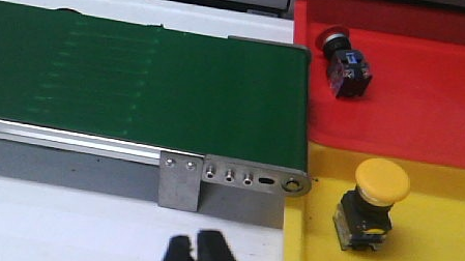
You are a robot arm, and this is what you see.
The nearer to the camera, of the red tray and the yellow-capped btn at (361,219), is the yellow-capped btn.
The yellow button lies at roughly 35.7 centimetres from the camera.
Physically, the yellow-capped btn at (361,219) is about 7.6 centimetres in length.
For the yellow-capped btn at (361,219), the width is 3.9 centimetres.
